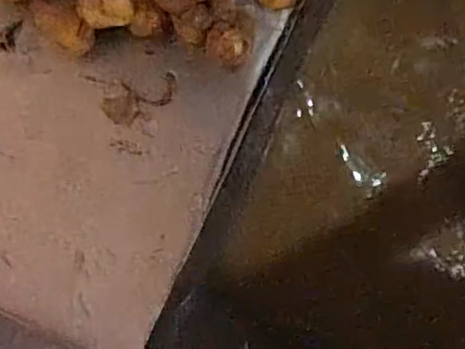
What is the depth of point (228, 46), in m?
0.277
